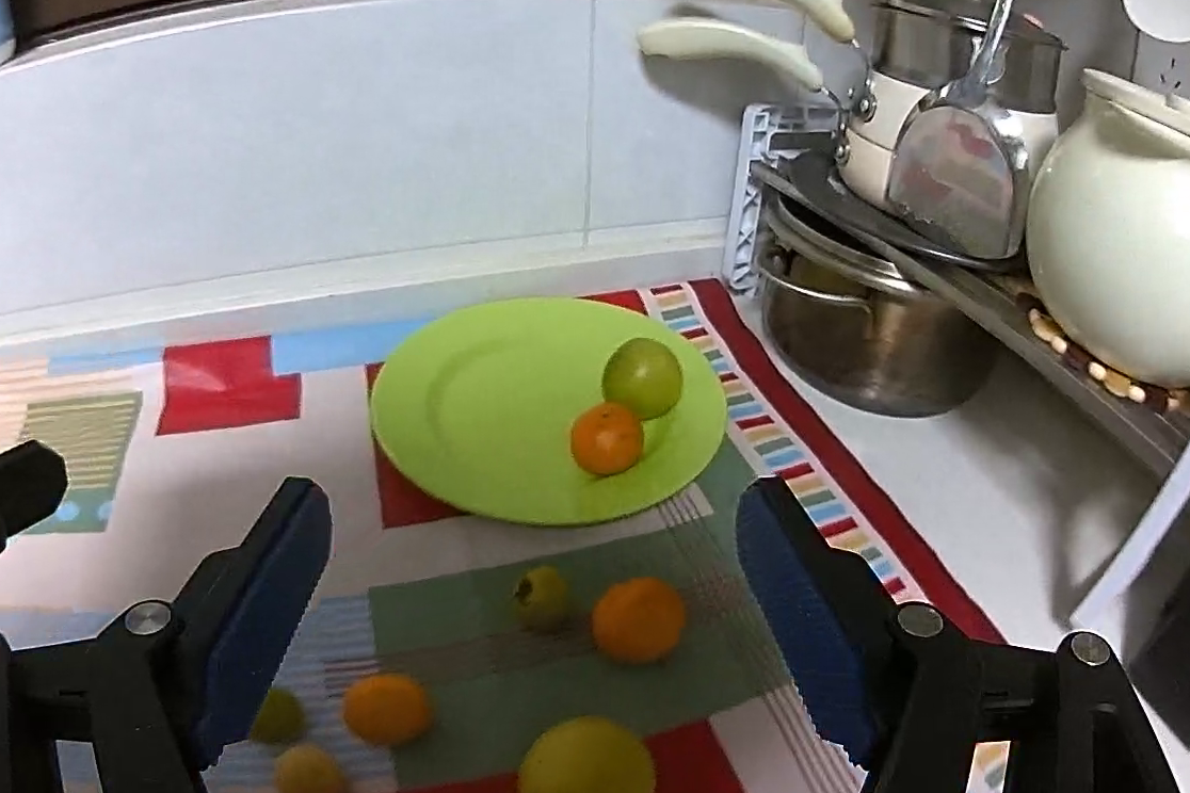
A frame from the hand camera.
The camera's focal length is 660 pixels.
- Quick one: depth of the large yellow-green fruit at 587,777, in inches?
- Roughly 7 inches from the viewpoint.
- Quick one: depth of the orange at 606,438, in inches?
- Roughly 14 inches from the viewpoint.
- Quick one: depth of the lime-green plate at 480,415, in inches?
- Roughly 16 inches from the viewpoint.
- Quick one: depth of the green apple at 641,379, in inches?
- Roughly 15 inches from the viewpoint.
- How much is the distance from the orange at 606,438 to the large yellow-green fruit at 587,777, in inches?
- My estimate is 8 inches.
- Let me check the distance from the lime-green plate at 480,415 to the green apple at 641,379. Give it in inches.
- About 4 inches apart.
- Can the hand, opened 0.7 inches, get around the orange at 606,438? Yes or no?
- No
